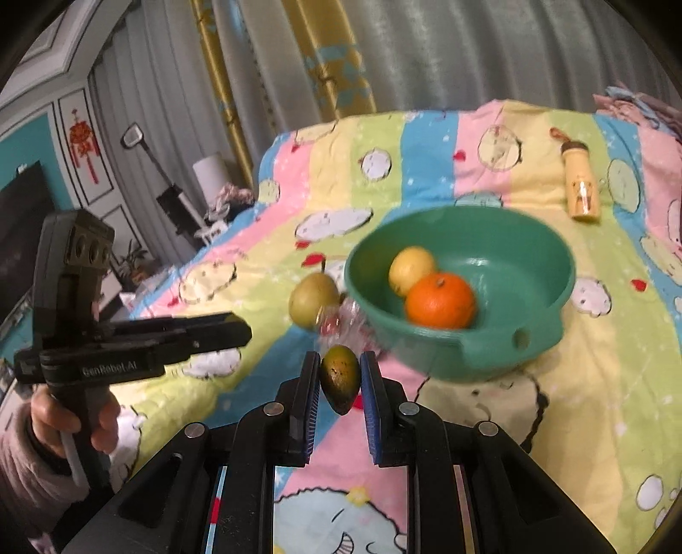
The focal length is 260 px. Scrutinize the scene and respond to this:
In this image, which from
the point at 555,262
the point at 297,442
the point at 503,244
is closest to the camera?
the point at 297,442

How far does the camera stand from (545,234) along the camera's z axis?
19.0 cm

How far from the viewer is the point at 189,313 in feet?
1.32

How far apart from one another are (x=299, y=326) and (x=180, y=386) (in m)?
0.17

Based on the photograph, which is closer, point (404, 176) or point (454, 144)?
point (454, 144)

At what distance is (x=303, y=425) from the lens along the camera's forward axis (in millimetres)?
73

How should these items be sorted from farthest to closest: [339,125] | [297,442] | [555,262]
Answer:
[339,125]
[555,262]
[297,442]

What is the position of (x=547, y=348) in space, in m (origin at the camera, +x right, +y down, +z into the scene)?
(0.117, 0.032, 0.111)

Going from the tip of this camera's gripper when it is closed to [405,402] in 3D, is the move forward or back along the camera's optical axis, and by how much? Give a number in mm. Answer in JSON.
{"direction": "back", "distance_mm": 42}

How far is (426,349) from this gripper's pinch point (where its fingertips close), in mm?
60

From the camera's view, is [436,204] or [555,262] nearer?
[555,262]

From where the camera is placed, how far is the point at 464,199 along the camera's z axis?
46.7 centimetres

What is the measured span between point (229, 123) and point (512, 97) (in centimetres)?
122.9

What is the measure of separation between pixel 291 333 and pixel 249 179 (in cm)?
113.2

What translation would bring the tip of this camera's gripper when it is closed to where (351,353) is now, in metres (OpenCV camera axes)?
(0.004, -0.008, -0.014)

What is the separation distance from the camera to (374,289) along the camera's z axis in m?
0.27

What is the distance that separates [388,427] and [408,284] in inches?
7.88

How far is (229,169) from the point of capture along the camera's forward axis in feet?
3.98

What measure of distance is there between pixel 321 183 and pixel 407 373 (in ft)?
1.79

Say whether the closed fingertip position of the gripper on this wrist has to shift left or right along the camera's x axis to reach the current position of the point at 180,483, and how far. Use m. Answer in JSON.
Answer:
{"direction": "left", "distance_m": 0.041}

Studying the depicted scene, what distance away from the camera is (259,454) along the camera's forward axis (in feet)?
0.19

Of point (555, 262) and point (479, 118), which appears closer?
point (555, 262)

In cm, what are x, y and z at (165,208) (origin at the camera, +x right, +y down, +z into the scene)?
(-95.7, -45.9, 117.2)

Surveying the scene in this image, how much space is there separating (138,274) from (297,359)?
2.41 meters

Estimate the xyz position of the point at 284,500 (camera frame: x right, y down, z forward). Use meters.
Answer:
(-0.038, 0.146, 0.138)

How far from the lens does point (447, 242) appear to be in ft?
0.95

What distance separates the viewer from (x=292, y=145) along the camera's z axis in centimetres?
64.8
